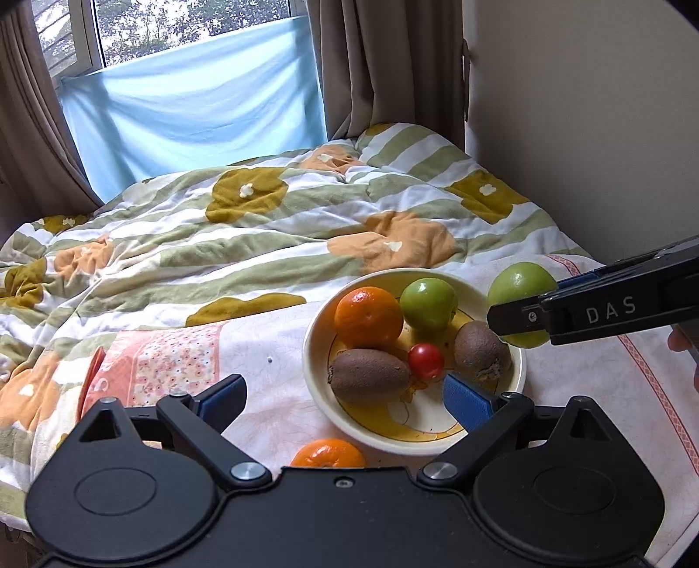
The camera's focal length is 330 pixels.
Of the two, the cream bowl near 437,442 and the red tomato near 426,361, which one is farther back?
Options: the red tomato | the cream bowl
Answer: the red tomato
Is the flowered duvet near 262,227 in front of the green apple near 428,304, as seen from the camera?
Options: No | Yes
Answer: No
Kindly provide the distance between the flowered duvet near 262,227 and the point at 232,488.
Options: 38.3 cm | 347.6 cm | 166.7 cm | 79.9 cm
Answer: 79.9 cm
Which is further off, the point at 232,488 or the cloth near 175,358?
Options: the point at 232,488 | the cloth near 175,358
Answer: the cloth near 175,358
